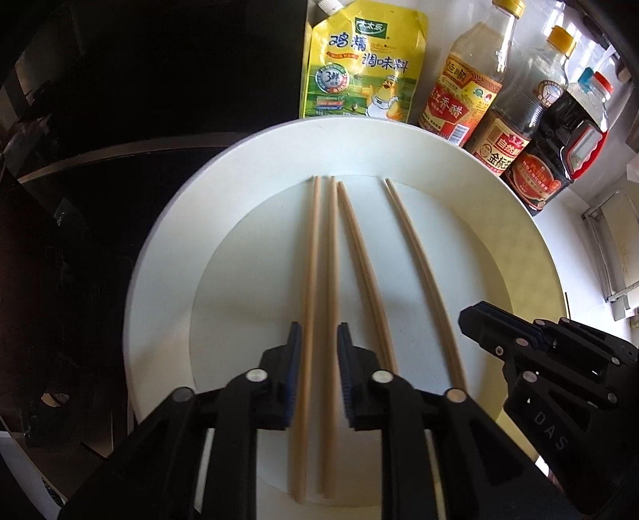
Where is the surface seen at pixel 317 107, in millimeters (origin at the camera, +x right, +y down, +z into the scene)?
(-1, -184, 239)

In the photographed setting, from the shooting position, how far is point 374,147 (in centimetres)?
17.5

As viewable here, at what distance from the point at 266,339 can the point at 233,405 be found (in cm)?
8.3

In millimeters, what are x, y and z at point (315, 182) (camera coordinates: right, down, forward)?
(-2, -68, 189)

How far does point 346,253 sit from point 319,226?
0.091 ft

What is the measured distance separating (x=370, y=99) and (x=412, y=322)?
0.237 metres

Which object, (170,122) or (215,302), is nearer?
(215,302)

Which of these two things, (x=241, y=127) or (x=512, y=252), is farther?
(x=241, y=127)

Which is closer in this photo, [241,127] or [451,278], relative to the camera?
[451,278]

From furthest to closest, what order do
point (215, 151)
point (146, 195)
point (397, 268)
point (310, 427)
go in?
1. point (215, 151)
2. point (146, 195)
3. point (397, 268)
4. point (310, 427)

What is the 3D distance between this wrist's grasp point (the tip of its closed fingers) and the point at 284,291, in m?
0.040

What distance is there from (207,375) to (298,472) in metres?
0.084

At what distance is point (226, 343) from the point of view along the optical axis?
0.142m

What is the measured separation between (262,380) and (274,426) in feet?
0.055

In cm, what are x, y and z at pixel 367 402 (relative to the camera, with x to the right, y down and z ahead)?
(1.6, 4.4, 7.1)

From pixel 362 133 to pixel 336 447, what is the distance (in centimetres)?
21.8

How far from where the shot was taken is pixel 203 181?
0.124 meters

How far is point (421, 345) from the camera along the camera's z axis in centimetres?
15.3

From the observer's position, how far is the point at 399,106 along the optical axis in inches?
9.05

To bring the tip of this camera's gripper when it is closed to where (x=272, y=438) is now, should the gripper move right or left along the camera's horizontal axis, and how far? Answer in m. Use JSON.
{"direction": "left", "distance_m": 0.028}

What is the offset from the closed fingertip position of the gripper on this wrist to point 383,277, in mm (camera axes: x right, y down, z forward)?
(46, -28, 39)

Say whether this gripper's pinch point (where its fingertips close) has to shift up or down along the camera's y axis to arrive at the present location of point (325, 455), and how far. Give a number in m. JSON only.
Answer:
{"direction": "down", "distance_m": 0.081}

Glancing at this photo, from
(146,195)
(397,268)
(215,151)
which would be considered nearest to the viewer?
(397,268)

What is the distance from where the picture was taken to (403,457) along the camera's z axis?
0.045 meters

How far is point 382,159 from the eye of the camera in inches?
7.29

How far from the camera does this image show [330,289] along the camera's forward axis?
6.26 inches

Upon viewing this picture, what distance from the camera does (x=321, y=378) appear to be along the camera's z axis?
0.139 metres
